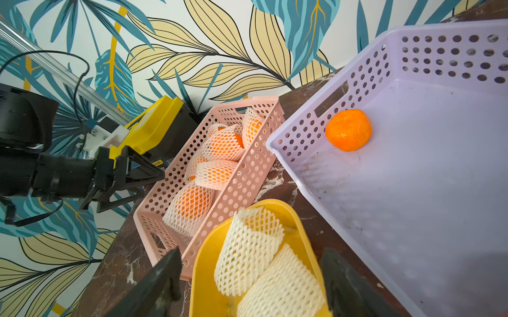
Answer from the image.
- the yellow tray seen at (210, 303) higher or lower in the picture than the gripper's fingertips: lower
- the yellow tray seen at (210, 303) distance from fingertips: 8 inches
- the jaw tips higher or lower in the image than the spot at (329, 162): lower
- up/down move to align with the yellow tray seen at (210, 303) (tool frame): 7 inches down
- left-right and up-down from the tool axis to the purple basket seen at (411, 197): 7 inches right, then 2 inches down
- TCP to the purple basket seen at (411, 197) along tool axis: 4 inches
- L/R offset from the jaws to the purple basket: 7 inches right
